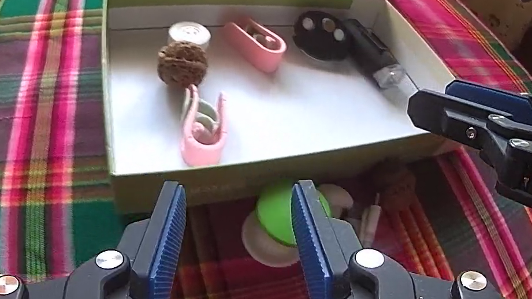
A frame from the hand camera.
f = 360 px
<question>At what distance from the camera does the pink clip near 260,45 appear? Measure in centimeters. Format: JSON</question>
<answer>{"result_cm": 23.6}</answer>
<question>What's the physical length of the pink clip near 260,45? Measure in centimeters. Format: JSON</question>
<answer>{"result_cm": 4.4}</answer>
